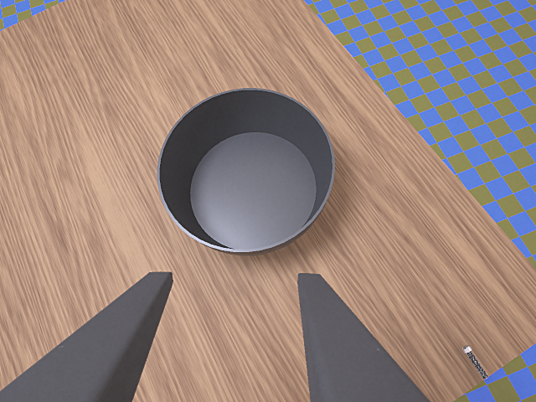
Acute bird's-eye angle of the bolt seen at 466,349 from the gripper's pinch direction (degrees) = 62
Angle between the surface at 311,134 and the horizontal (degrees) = 84
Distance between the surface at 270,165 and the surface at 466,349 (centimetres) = 19.5
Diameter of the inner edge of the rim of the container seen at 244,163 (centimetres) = 11.9
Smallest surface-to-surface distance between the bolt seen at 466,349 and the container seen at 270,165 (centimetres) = 13.3
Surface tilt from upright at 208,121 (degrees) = 7
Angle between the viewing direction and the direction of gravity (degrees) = 19
